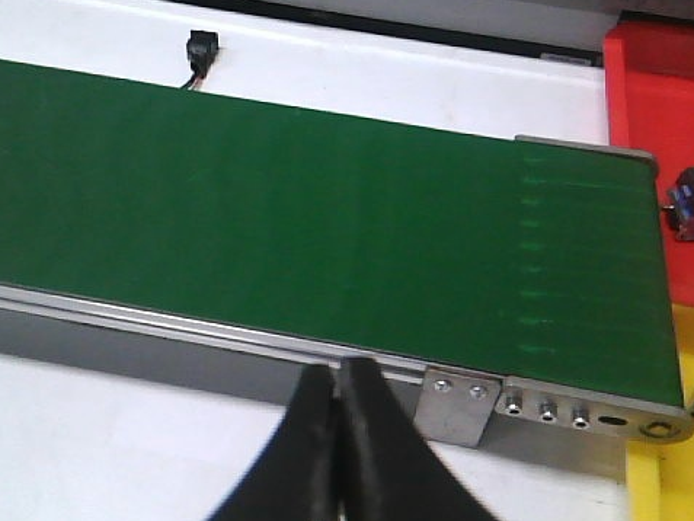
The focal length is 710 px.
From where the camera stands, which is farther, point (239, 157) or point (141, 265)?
point (239, 157)

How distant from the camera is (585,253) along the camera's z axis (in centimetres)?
35.6

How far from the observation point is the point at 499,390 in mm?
318

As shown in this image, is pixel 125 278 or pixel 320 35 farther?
pixel 320 35

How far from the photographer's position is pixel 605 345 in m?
0.326

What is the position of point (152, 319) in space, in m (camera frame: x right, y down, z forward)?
(-0.089, 0.027, 0.327)

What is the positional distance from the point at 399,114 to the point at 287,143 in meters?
0.148

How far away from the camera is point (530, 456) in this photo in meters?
0.367

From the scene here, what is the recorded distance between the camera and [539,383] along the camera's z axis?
313 mm

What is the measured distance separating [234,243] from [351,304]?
6.6 centimetres

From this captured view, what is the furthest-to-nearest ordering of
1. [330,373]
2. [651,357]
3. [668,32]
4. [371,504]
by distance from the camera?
[668,32] → [651,357] → [330,373] → [371,504]

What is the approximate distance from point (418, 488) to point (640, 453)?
0.981 feet

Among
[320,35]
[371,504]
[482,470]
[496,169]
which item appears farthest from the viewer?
[320,35]

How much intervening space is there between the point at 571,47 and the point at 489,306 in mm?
308

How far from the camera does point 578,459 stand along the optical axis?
0.367m

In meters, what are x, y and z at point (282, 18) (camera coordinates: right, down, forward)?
(-0.052, -0.198, 0.577)

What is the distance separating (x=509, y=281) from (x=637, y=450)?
0.314 feet

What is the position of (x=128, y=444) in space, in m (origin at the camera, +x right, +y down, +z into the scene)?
(-0.108, 0.091, 0.361)

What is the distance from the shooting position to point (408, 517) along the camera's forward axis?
0.072 m

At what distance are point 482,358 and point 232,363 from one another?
0.118 meters

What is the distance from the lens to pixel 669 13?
1.639ft

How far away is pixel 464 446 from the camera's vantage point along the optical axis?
1.208 feet

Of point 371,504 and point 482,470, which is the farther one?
point 482,470
